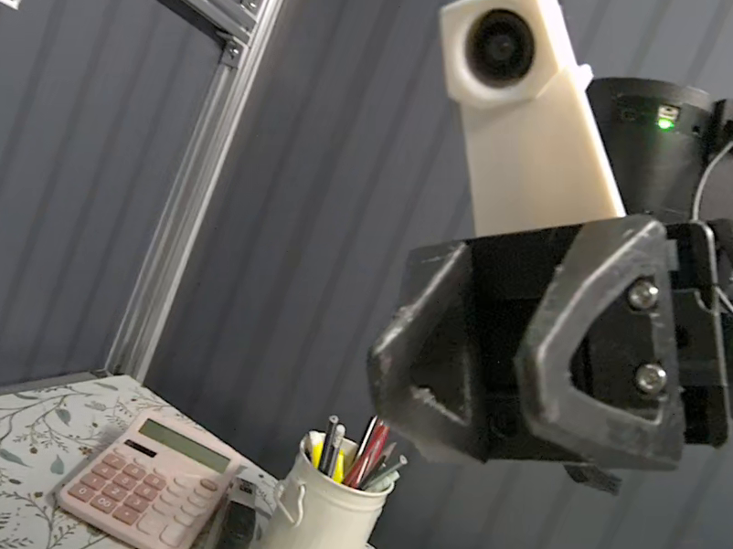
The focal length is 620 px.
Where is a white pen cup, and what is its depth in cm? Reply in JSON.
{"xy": [312, 541], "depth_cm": 53.4}
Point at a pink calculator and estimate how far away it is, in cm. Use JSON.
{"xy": [147, 491], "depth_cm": 56.6}
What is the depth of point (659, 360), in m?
0.175
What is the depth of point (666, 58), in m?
0.650
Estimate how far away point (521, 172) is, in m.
0.205
